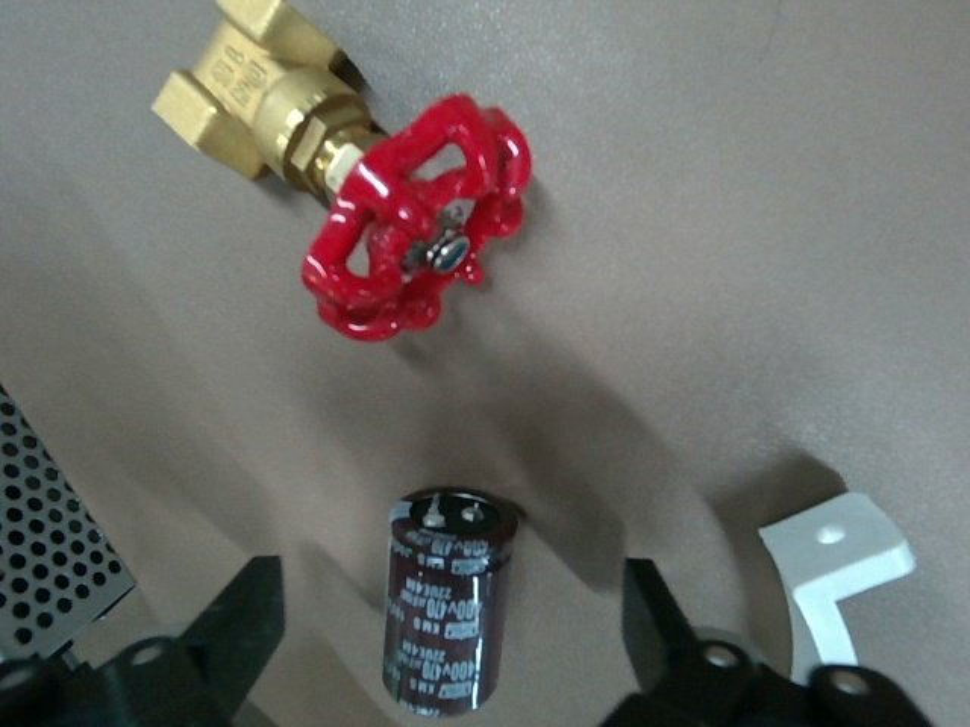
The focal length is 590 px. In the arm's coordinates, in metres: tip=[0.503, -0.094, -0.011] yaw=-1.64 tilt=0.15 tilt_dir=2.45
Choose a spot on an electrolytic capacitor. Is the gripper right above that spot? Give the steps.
Electrolytic capacitor: pixel (449, 533)
Going straight down, the gripper lands at: (453, 591)
Gap right in the image ≈ 0.004 m
Gap up in the image ≈ 0.030 m
Image right, in the arm's axes = (cos(yaw), sin(yaw)) = (cos(-1.64), sin(-1.64)) = (-0.069, -0.998)
Image up, in the arm's axes = (-sin(yaw), cos(yaw)) = (0.998, -0.069)
Move = gap right × image right + gap up × image up = 0.004 × (-0.069, -0.998) + 0.030 × (0.998, -0.069) = (0.030, -0.006) m
Target = tip + move = (0.503, -0.094) + (0.030, -0.006) = (0.533, -0.100) m
Length of the move = √(0.030² + (-0.006)²) = 0.031 m
Lined up (within 0.02 m)? 0.031 ≥ 0.02, so no
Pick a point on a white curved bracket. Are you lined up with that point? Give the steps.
White curved bracket: pixel (840, 549)
Going straight down, the gripper lands at: (453, 591)
Gap right in the image ≈ 0.089 m
Gap up in the image ≈ 0.029 m
Image right, in the arm's axes = (cos(yaw), sin(yaw)) = (cos(-1.64), sin(-1.64)) = (-0.069, -0.998)
Image up, in the arm's axes = (-sin(yaw), cos(yaw)) = (0.998, -0.069)
Move = gap right × image right + gap up × image up = 0.089 × (-0.069, -0.998) + 0.029 × (0.998, -0.069) = (0.023, -0.091) m
Target = tip + move = (0.503, -0.094) + (0.023, -0.091) = (0.526, -0.185) m
Length of the move = √(0.023² + (-0.091)²) = 0.094 m
Lined up (within 0.02 m)? 0.094 ≥ 0.02, so no
